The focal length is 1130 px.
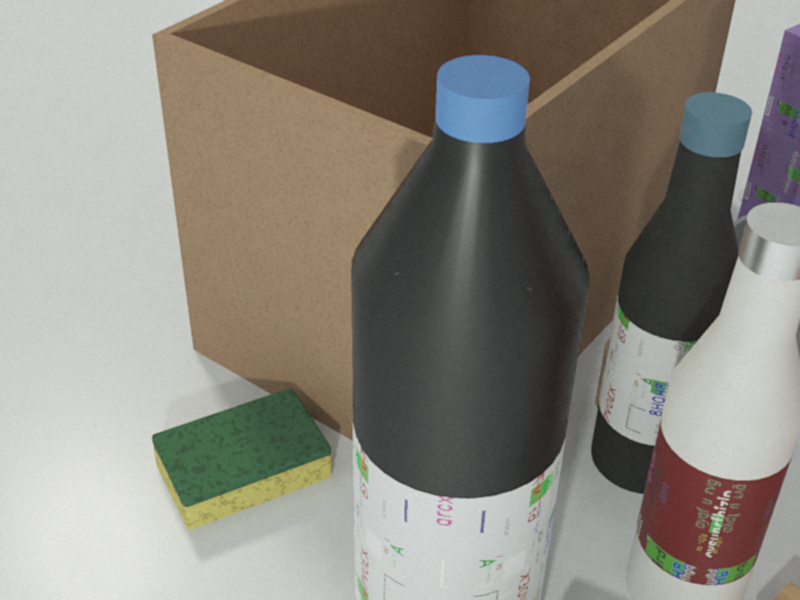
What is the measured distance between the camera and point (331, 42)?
707 millimetres

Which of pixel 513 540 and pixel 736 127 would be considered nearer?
pixel 513 540

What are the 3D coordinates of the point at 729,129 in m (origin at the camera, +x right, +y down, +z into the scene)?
(0.148, -0.077, 0.506)

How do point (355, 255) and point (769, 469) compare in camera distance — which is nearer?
point (355, 255)

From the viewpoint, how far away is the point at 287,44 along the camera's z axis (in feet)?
2.206

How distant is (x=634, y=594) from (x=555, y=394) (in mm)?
210

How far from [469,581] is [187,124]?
294mm

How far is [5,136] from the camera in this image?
92.8 cm

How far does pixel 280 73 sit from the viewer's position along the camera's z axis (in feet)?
2.224

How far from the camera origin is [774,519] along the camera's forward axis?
24.64 inches

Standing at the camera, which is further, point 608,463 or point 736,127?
point 608,463

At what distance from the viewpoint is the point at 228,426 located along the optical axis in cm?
63.9

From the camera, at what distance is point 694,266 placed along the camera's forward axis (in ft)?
1.787

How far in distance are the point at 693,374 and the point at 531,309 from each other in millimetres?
136

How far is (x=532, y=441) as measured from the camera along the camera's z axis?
42.2 centimetres

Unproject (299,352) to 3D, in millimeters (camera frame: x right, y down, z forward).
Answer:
(-58, 30, 654)

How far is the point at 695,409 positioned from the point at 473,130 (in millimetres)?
191
